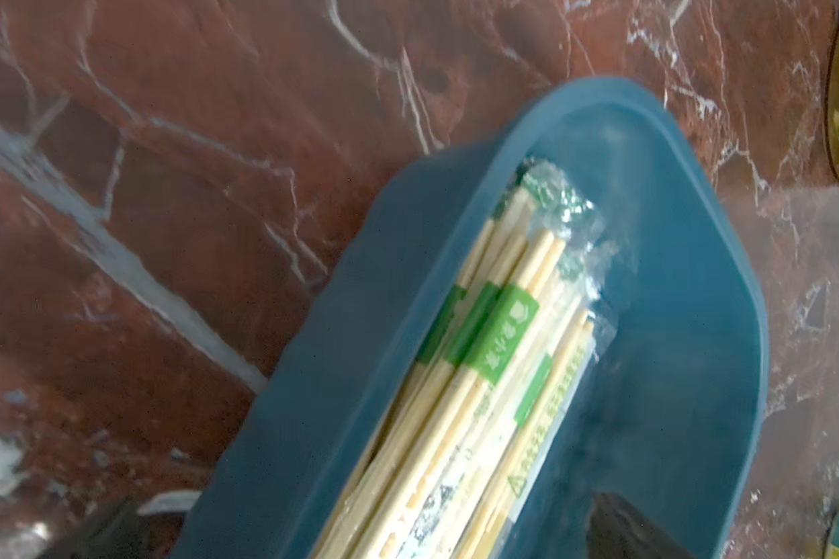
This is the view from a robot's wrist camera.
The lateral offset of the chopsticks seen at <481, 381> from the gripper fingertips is 35 mm to the right.
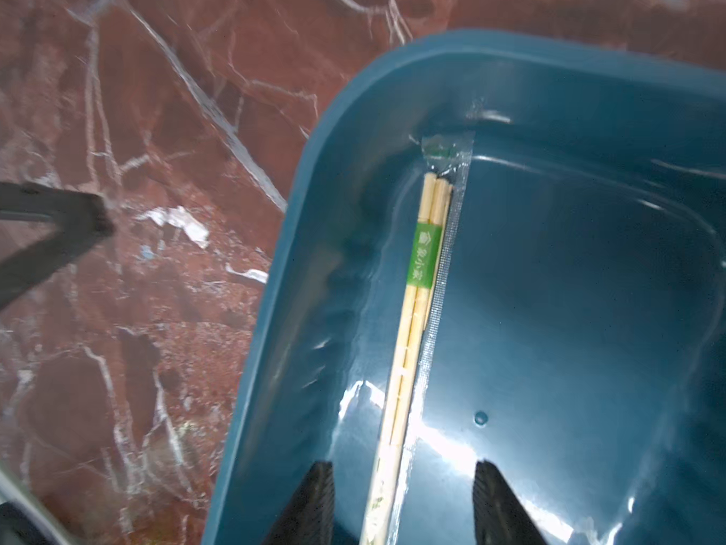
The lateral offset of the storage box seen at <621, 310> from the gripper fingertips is 89 mm to the right.
